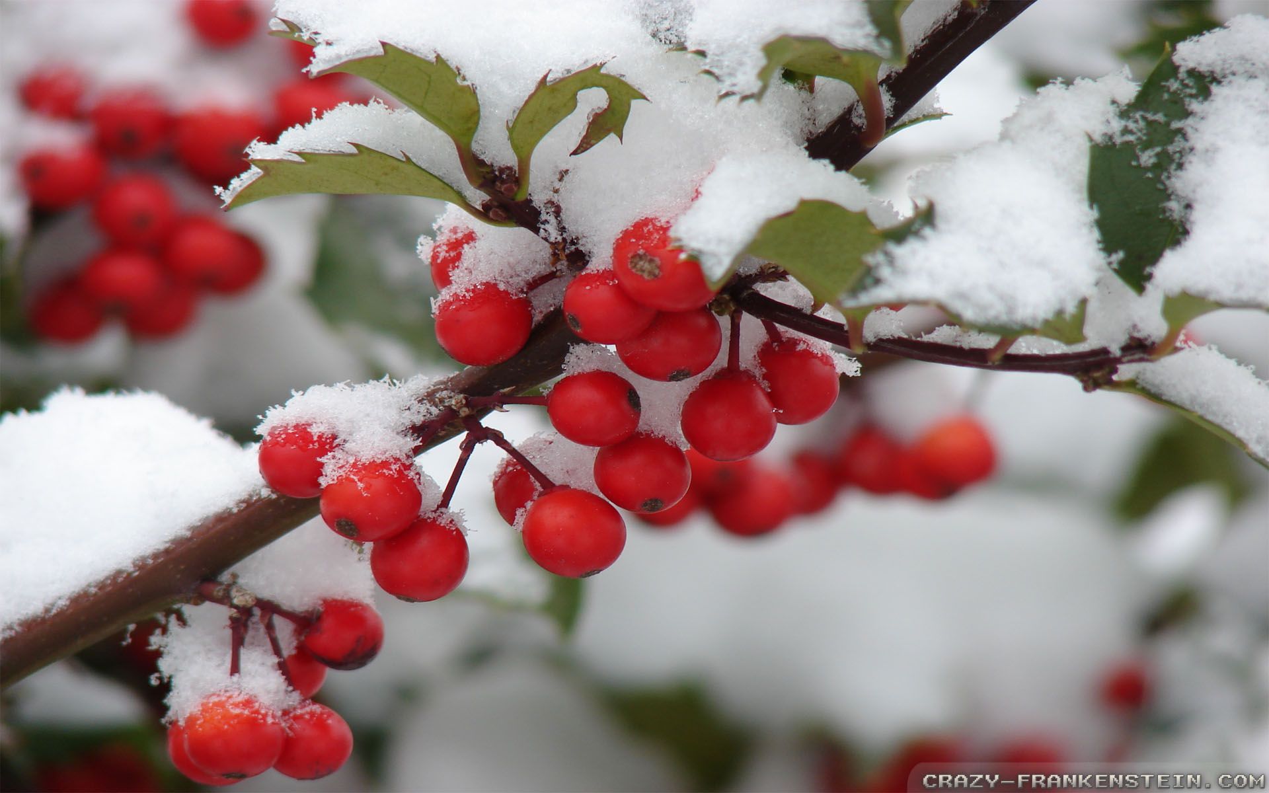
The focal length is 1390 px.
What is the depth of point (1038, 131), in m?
0.112
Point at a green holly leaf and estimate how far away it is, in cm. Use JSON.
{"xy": [350, 179], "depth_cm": 11.5}
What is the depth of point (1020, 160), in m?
0.109
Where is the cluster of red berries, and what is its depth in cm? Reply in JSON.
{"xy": [292, 731], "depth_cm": 13.3}
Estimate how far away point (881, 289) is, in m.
0.098
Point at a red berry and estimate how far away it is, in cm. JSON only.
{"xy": [673, 345], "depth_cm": 11.3}
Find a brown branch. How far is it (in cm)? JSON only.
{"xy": [944, 350], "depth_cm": 11.4}
